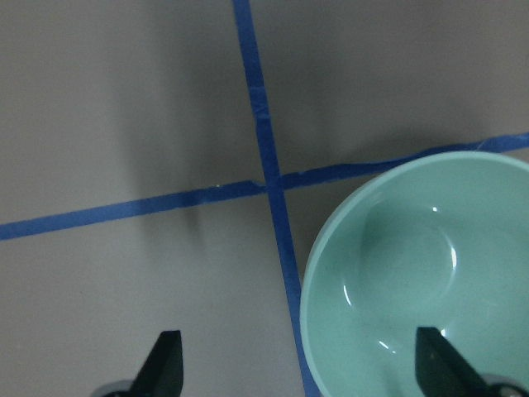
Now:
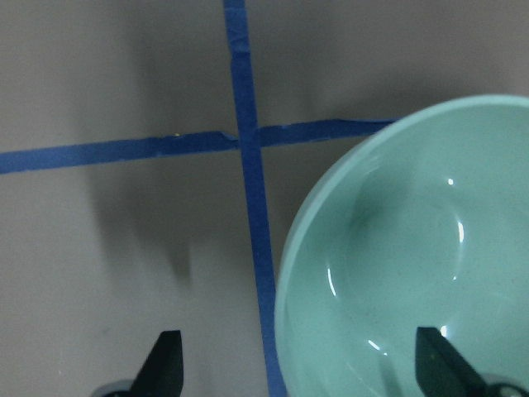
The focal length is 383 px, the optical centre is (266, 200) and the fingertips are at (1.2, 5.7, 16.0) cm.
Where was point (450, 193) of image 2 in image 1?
[442, 220]
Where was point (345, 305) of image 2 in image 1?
[360, 313]
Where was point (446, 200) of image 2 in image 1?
[439, 225]
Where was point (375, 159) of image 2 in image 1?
[376, 195]
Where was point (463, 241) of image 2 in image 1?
[456, 257]
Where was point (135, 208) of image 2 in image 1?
[184, 244]
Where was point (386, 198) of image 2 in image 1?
[389, 224]
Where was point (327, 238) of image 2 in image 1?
[342, 259]
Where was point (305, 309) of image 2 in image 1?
[325, 318]
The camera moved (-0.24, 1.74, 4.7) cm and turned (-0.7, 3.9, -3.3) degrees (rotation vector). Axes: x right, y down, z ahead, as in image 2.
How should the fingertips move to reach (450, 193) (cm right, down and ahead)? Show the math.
Match in image 1: (442, 220)
Lens distortion: small
Corrected for the turn = (442, 220) rotated by (0.7, -3.9, 3.3) degrees = (410, 224)
Shift in x = 410 - 450 = -40 px
Pixels from centre = 410 - 266 = 144 px
Depth = (focal length * move right - pixels from centre * move ahead) / shift = (383 * (-0.24) - 144 * 4.7) / (-40) = (-91.92 - 676.8) / (-40) = -768.72 / (-40) = 19.2 cm
Right of the camera = (x - centre x) * depth / focal length = (450 - 266) * 19.2 / 383 = 9.2 cm
Down from the camera = (y - centre y) * depth / focal length = (193 - 200) * 19.2 / 383 = -0.4 cm
Offset = (right, down, depth) - fingertips = (9.2, -0.4, 19.2) - (1.2, 5.7, 16.0) = (8.0, -6.1, 3.2) cm
Between the fingers? no
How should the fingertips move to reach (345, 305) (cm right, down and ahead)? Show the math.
Match in image 1: (360, 313)
Lens distortion: small
Corrected for the turn = (360, 313) rotated by (0.7, -3.9, 3.3) degrees = (326, 311)
Shift in x = 326 - 345 = -19 px
Pixels from centre = 326 - 266 = 60 px
Depth = (focal length * move right - pixels from centre * move ahead) / shift = (383 * (-0.24) - 60 * 4.7) / (-19) = (-91.92 - 282) / (-19) = -373.92 / (-19) = 19.7 cm
Right of the camera = (x - centre x) * depth / focal length = (345 - 266) * 19.7 / 383 = 4.1 cm
Down from the camera = (y - centre y) * depth / focal length = (305 - 200) * 19.7 / 383 = 5.4 cm
Offset = (right, down, depth) - fingertips = (4.1, 5.4, 19.7) - (1.2, 5.7, 16.0) = (2.9, -0.3, 3.7) cm
Between the fingers? no
